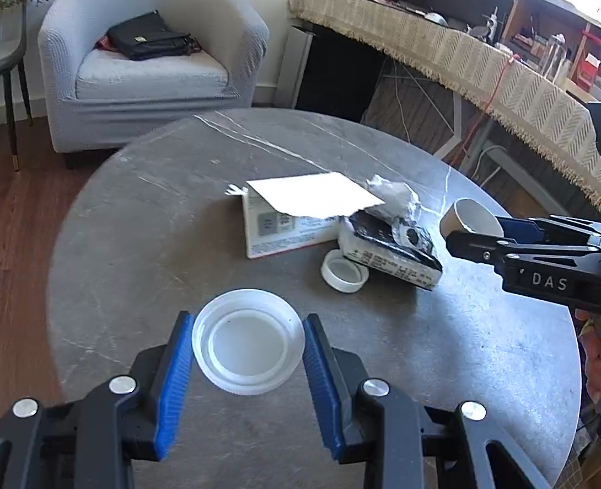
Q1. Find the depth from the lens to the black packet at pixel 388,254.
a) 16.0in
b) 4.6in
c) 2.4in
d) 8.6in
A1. d

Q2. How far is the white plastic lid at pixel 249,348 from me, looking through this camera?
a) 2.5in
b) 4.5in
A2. b

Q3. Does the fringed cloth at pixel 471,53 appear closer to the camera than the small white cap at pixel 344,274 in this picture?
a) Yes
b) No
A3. b

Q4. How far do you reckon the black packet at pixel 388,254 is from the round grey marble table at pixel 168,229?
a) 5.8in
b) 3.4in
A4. a

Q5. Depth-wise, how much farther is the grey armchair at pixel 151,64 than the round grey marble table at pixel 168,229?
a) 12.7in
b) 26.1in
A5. b

